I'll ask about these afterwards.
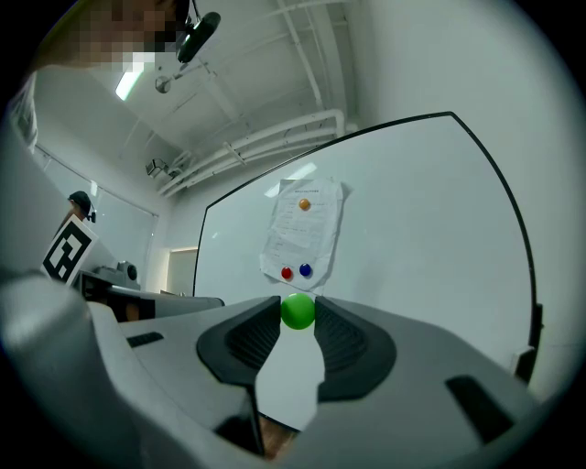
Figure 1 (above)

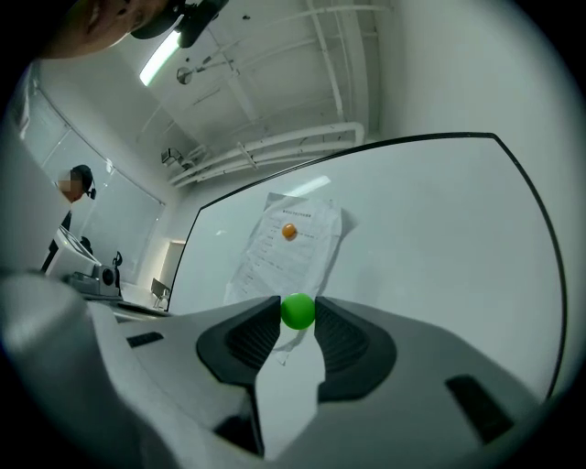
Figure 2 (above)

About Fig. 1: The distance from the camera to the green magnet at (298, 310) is 0.11m.
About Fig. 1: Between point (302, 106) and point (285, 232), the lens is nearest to point (285, 232).
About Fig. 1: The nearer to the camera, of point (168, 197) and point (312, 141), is point (312, 141).
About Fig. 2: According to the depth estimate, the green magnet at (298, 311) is 0.11m from the camera.
